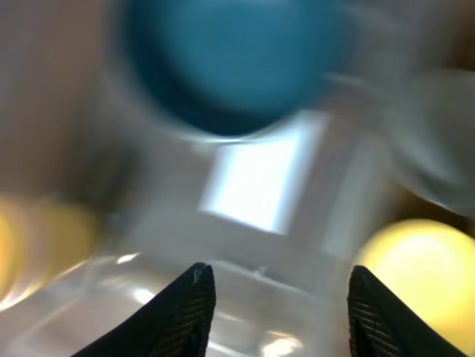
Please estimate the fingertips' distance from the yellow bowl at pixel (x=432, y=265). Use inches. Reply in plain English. The straight-line distance between the gripper tips and the yellow bowl at pixel (x=432, y=265) is 10.6 in.
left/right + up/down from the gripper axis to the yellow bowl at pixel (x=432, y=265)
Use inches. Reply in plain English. To center the yellow bowl at pixel (x=432, y=265) on the tool axis, the gripper moves 5.7 in to the right and 5.6 in down.
